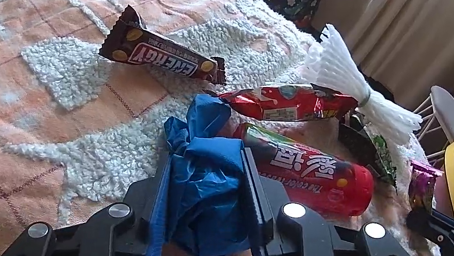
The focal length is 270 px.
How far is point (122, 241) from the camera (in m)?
0.068
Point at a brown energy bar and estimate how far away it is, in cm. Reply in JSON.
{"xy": [160, 56], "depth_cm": 15.1}
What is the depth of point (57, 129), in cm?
11.2
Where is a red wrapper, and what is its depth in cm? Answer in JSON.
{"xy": [287, 102], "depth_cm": 16.1}
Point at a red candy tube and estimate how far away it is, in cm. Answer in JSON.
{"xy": [309, 177], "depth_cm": 12.9}
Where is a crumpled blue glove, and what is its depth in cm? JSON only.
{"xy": [203, 203], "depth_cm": 9.4}
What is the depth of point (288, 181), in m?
0.128
